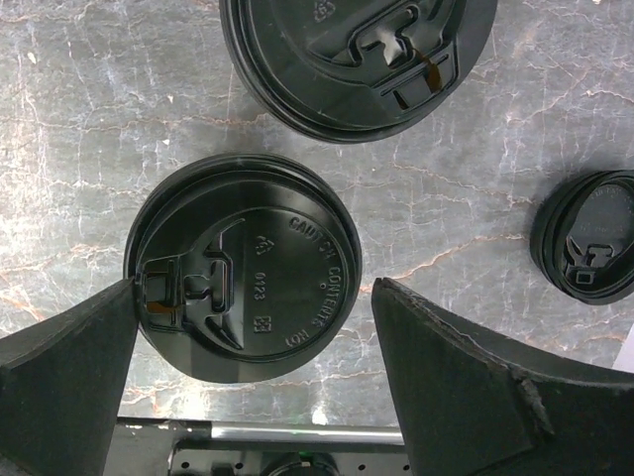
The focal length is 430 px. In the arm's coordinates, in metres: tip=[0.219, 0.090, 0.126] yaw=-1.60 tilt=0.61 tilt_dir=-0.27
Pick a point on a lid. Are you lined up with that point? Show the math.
Lid: at (242, 257)
Going straight down, the gripper lands at: (254, 287)
Gap right in the image ≈ -0.005 m
Gap up in the image ≈ 0.012 m
Image right, in the arm's axes = (cos(yaw), sin(yaw)) = (cos(-1.60), sin(-1.60)) = (-0.029, -1.000)
Image up, in the arm's axes = (-sin(yaw), cos(yaw)) = (1.000, -0.029)
Move = gap right × image right + gap up × image up = -0.005 × (-0.029, -1.000) + 0.012 × (1.000, -0.029) = (0.012, 0.005) m
Target = tip + move = (0.219, 0.090) + (0.012, 0.005) = (0.231, 0.095) m
Length of the move = √(0.012² + 0.005²) = 0.013 m
Lined up (within 0.02 m)? 0.013 < 0.02, so yes
